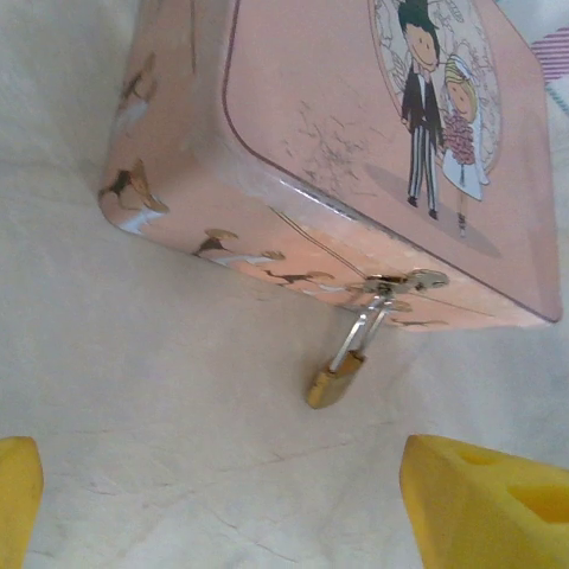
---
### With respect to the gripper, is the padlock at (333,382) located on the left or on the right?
right

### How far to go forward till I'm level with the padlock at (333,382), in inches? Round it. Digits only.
5

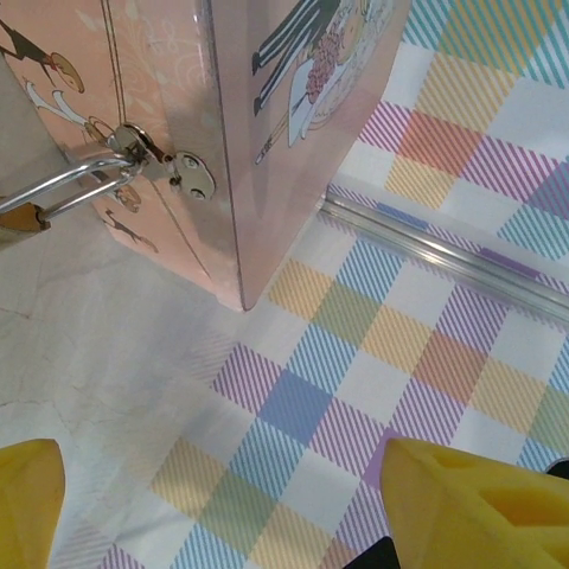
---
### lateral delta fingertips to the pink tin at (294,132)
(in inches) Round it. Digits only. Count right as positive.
1

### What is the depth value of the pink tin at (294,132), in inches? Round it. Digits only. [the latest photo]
7

